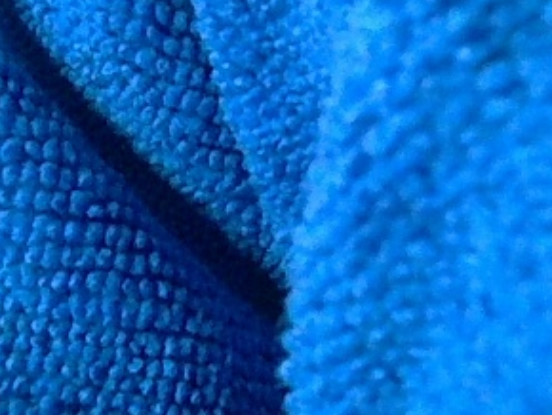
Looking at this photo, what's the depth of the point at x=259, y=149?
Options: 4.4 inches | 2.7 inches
2.7 inches
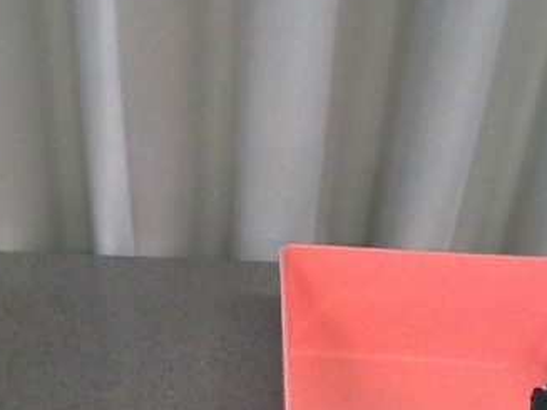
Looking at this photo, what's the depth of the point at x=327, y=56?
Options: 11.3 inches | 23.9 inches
23.9 inches
